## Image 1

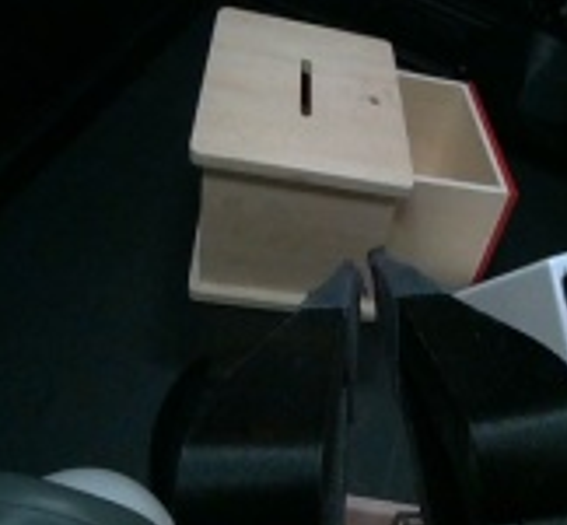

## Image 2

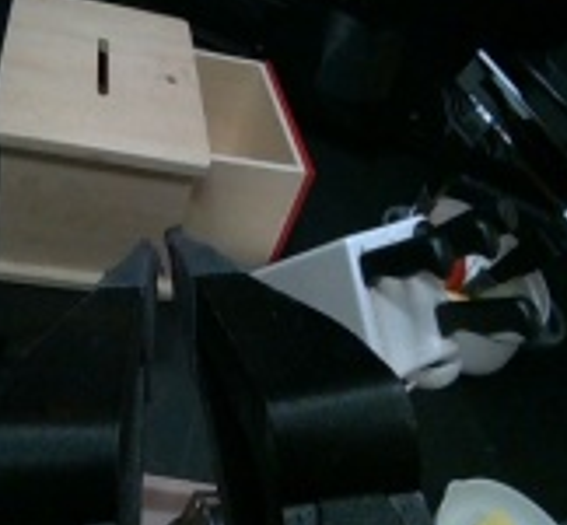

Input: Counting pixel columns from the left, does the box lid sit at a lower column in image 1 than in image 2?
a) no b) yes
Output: a
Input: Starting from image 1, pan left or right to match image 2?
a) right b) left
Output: a
